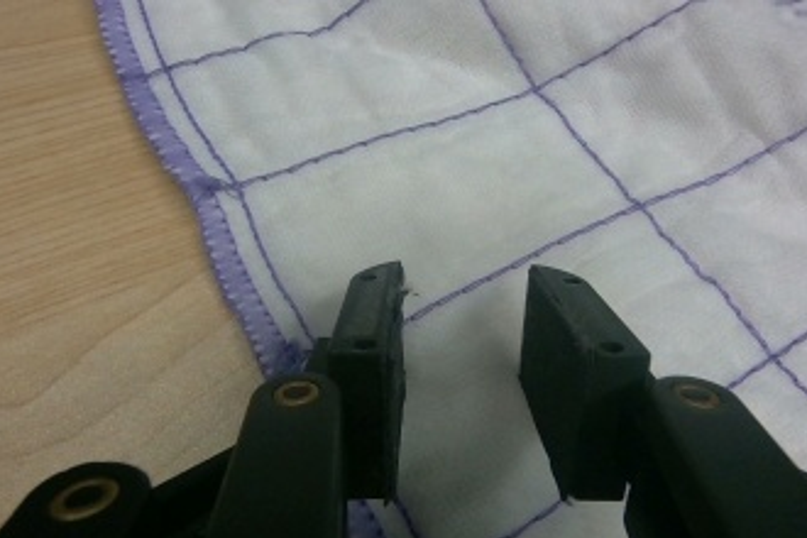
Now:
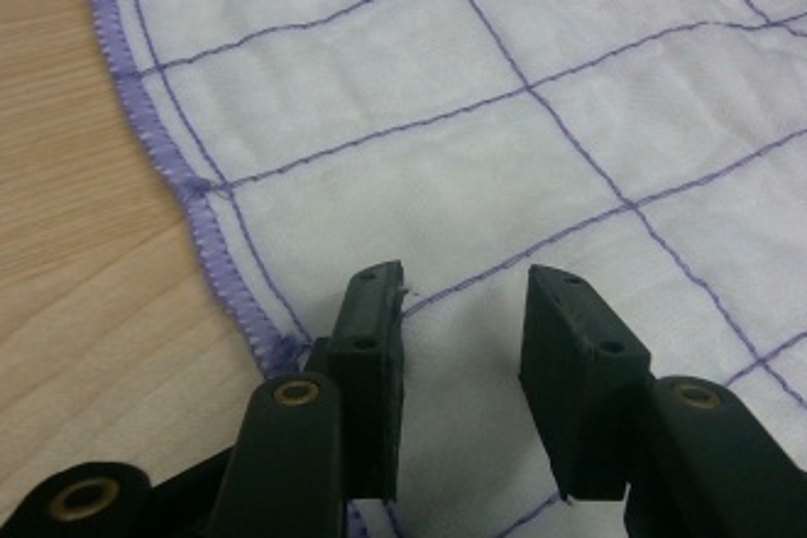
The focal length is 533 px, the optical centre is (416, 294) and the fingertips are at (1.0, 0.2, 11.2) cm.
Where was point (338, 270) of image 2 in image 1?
[346, 271]
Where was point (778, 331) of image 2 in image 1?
[790, 327]
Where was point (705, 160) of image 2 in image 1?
[713, 158]
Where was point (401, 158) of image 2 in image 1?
[410, 159]
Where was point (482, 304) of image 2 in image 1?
[489, 305]
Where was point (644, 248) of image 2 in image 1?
[653, 248]
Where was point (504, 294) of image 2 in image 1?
[512, 295]
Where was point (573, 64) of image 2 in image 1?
[582, 59]
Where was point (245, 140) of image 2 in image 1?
[254, 140]
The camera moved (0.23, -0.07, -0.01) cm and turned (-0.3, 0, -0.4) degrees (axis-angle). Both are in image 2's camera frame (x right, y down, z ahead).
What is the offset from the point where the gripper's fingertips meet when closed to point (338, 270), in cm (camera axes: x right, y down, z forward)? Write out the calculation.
In image 1: (346, 271)
Lens distortion: small
Corrected for the turn = (346, 271) rotated by (0.3, 0, 0.4) degrees = (346, 268)
Parallax in x = 346 − 338 = 8 px, too small to triangulate
Depth by eye ≈ 12.1 cm
Right of the camera = (x − centre x) × depth / focal length = (338 − 416) × 12.1 / 533 = -1.8 cm
Down from the camera = (y − centre y) × depth / focal length = (270 − 294) × 12.1 / 533 = -0.5 cm
Offset = (right, down, depth) − fingertips = (-1.8, -0.5, 12.1) − (1.0, 0.2, 11.2) = (-2.8, -0.7, 0.9) cm
Between the fingers? maybe
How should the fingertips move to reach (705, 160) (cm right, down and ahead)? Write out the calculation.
In image 1: (713, 158)
Lens distortion: small
Corrected for the turn = (713, 158) rotated by (0.3, 0, 0.4) degrees = (714, 157)
Parallax in x = 714 − 705 = 9 px, too small to triangulate
Depth by eye ≈ 14.6 cm
Right of the camera = (x − centre x) × depth / focal length = (705 − 416) × 14.6 / 533 = 7.9 cm
Down from the camera = (y − centre y) × depth / focal length = (160 − 294) × 14.6 / 533 = -3.7 cm
Offset = (right, down, depth) − fingertips = (7.9, -3.7, 14.6) − (1.0, 0.2, 11.2) = (6.9, -3.9, 3.4) cm
Between the fingers? no
